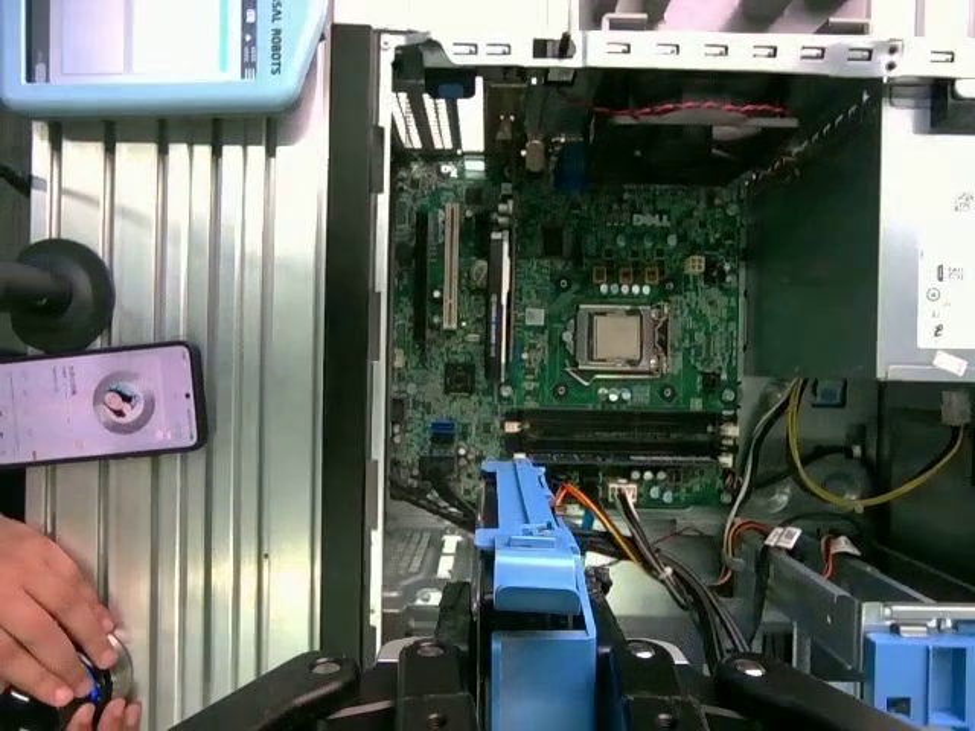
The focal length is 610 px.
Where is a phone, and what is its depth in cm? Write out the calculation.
Location: (113, 402)
Opposite edges: (95, 351), (104, 457)
Apparent size = √((104 − 95)² + (457 − 351)²) = 106 px
Physical size ≈ 7.7 cm
Depth = focal length × physical size / apparent size = 610 × 7.7 / 106 = 44.3 cm
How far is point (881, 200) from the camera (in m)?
0.283
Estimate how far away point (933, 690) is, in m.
0.273
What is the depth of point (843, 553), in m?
0.367
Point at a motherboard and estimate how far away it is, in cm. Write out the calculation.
Location: (567, 319)
Opposite edges: (558, 477), (569, 191)
Apparent size = √((569 − 558)² + (477 − 191)²) = 286 px
Physical size ≈ 19.9 cm
Depth = focal length × physical size / apparent size = 610 × 19.9 / 286 = 42.4 cm
